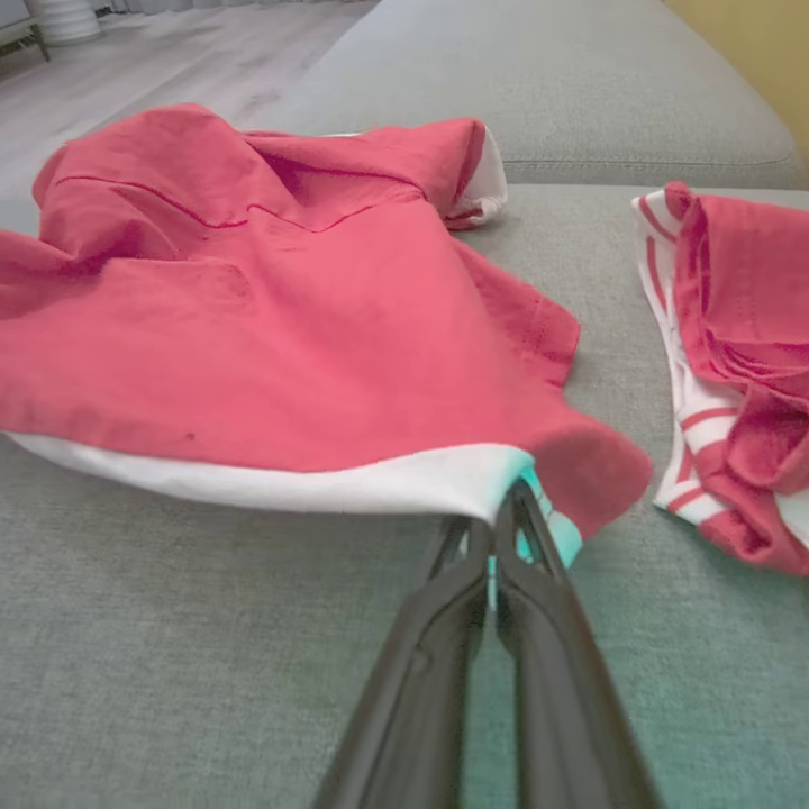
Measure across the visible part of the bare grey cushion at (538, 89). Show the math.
Physical size ≈ 49.1 cm
Edges: (294, 84), (757, 95)
Size in the image = √((757 - 294)² + (95 - 84)²) = 463 px
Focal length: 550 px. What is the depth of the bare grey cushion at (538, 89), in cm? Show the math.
Depth = focal length × physical size / size in the image = 550 × 49.1 / 463 = 58.3 cm
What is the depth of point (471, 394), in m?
0.13
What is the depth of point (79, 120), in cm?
166.3
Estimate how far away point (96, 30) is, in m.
2.52
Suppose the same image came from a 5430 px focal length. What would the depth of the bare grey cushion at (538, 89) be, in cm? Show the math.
Depth = focal length × physical size / size in the image = 5430 × 49.1 / 463 = 575.8 cm
